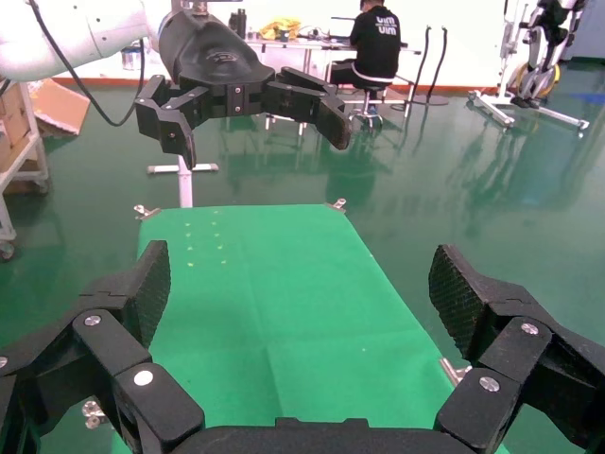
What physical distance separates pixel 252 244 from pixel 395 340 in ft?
1.438

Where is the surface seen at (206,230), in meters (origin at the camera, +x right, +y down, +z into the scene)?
(-0.262, 0.009, 1.109)

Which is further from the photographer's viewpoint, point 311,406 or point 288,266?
point 288,266

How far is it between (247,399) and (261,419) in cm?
4.4

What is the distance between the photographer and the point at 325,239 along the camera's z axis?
3.579ft

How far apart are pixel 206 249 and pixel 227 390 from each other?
0.424 m

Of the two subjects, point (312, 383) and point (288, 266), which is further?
point (288, 266)

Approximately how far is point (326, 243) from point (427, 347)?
15.05 inches

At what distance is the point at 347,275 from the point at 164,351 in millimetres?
436

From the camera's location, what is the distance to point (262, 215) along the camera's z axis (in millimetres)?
1186

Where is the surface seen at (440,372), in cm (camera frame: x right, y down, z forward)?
(24.4, 25.8, 74.2)

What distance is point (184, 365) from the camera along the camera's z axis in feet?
2.407

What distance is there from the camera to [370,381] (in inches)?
28.35

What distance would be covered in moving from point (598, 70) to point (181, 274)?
17.773 ft

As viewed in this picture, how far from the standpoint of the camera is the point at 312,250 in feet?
3.448

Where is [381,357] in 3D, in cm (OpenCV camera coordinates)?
(14.4, 24.1, 76.4)

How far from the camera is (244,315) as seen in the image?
2.782ft

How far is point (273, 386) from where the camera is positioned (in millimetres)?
705

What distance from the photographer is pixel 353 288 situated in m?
0.930

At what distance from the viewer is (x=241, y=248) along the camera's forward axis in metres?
1.047
